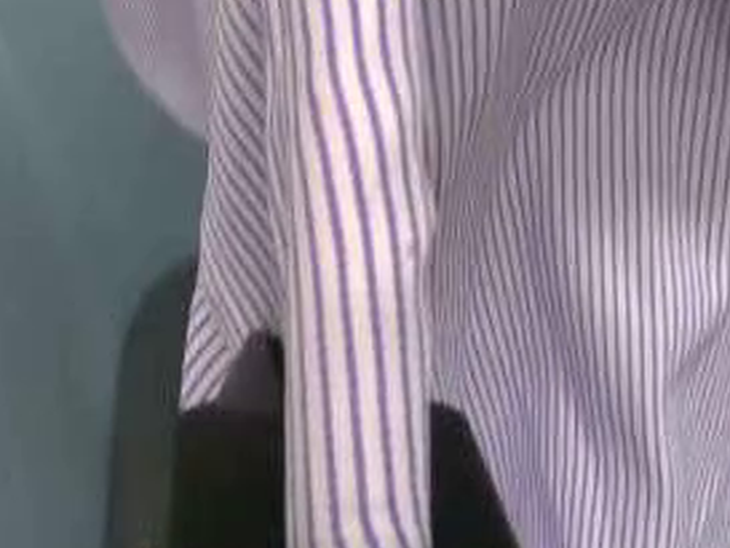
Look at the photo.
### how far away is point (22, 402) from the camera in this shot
64.7 cm

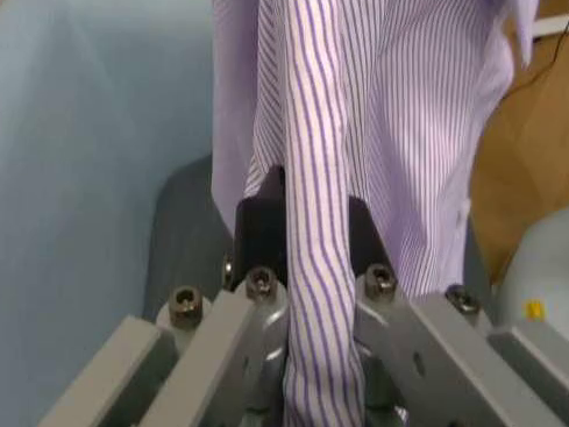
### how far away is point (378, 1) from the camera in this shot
15.5 cm

